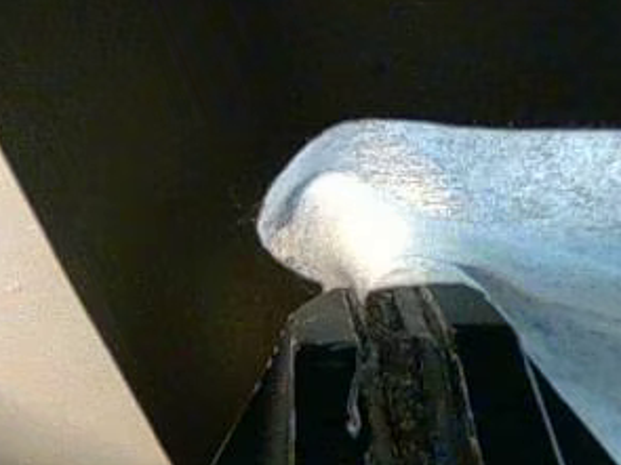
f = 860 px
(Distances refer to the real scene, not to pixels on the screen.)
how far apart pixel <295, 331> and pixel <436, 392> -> ~1.6 cm
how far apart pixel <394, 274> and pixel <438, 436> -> ~5.0 cm
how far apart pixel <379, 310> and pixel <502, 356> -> ~1.3 cm
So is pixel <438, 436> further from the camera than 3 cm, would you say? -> yes
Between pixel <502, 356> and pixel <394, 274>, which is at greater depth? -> pixel <394, 274>
